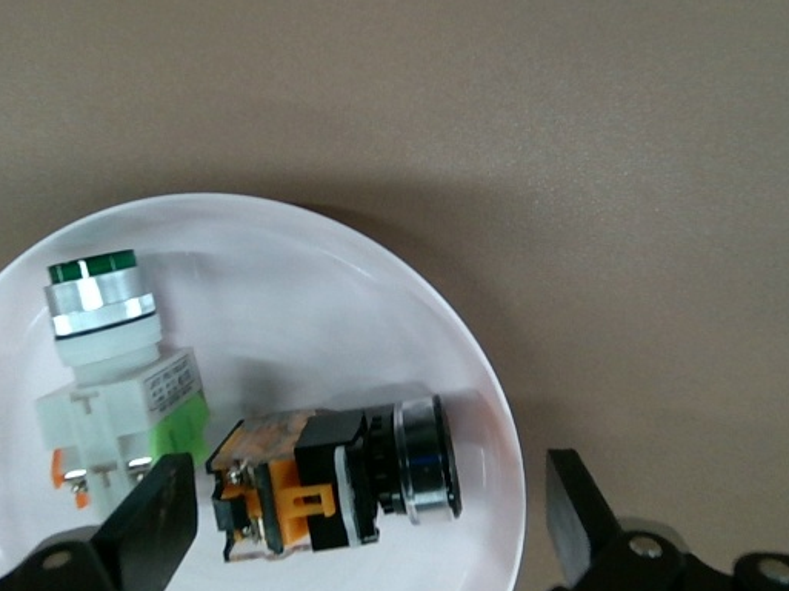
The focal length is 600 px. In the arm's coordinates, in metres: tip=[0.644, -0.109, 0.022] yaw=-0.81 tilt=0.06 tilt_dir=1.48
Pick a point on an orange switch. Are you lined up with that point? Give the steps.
Orange switch: pixel (332, 479)
Where the gripper would land: (370, 462)
Gap right in the image ≈ -0.009 m
Gap up in the image ≈ -0.004 m
Image right, in the arm's axes = (cos(yaw), sin(yaw)) = (cos(-0.81), sin(-0.81)) = (0.689, -0.724)
Image up, in the arm's axes = (-sin(yaw), cos(yaw)) = (0.724, 0.689)
Move = gap right · image right + gap up · image up = -0.009 · (0.689, -0.724) + (-0.004) · (0.724, 0.689) = (-0.009, 0.004) m
Target = tip + move = (0.644, -0.109) + (-0.009, 0.004) = (0.635, -0.105) m
Length of the move = √((-0.009)² + 0.004²) = 0.010 m
Lined up (within 0.02 m)? 0.010 < 0.02, so yes
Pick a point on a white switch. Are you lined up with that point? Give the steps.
White switch: pixel (113, 363)
Where the gripper would land: (370, 462)
Gap right in the image ≈ -0.072 m
Gap up in the image ≈ 0.027 m
Image right, in the arm's axes = (cos(yaw), sin(yaw)) = (cos(-0.81), sin(-0.81)) = (0.689, -0.724)
Image up, in the arm's axes = (-sin(yaw), cos(yaw)) = (0.724, 0.689)
Move = gap right · image right + gap up · image up = -0.072 · (0.689, -0.724) + 0.027 · (0.724, 0.689) = (-0.030, 0.071) m
Target = tip + move = (0.644, -0.109) + (-0.030, 0.071) = (0.614, -0.038) m
Length of the move = √((-0.030)² + 0.071²) = 0.077 m
Lined up (within 0.02 m)? 0.077 ≥ 0.02, so no
